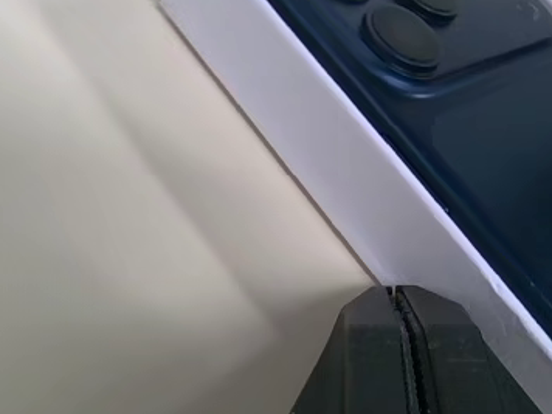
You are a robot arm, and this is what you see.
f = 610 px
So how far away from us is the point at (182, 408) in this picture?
3.4 inches
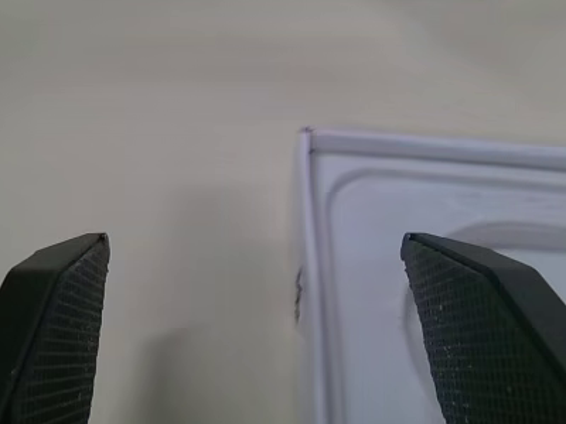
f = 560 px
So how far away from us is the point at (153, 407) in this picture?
4.5 inches
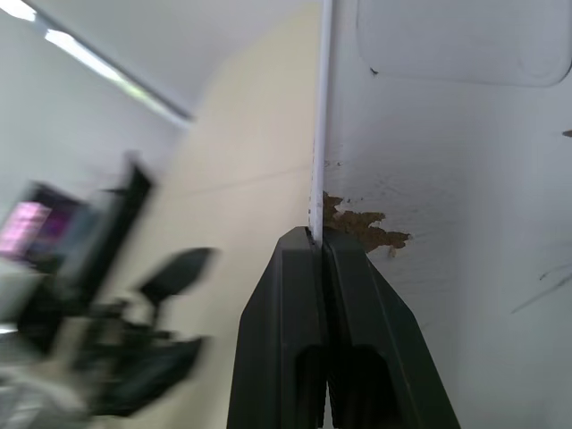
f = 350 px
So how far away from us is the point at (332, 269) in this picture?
2.8 inches
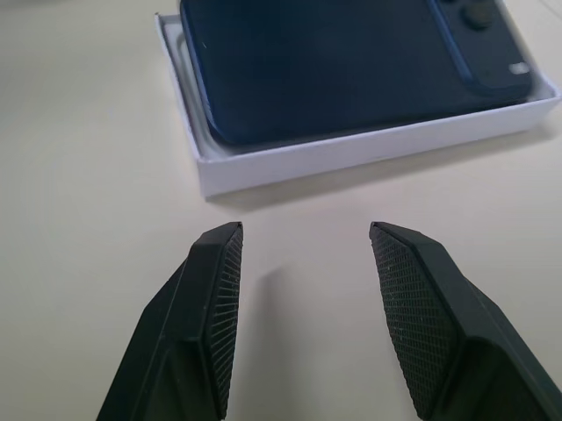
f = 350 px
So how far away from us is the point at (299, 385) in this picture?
4.2 inches
